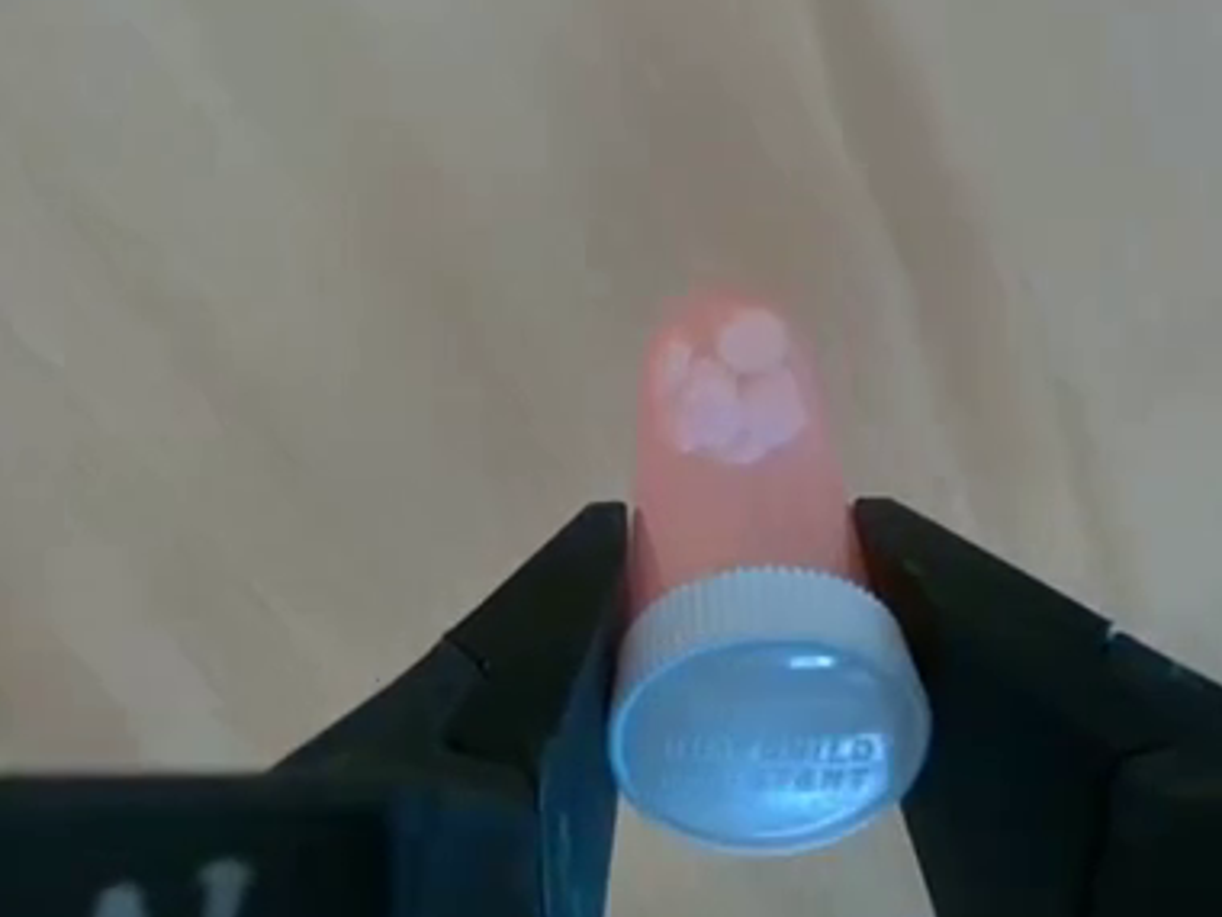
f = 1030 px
object width the cap @ (x=770, y=725): 2.5 cm
sensor-to-cap @ (x=770, y=725) distance: 8.3 cm
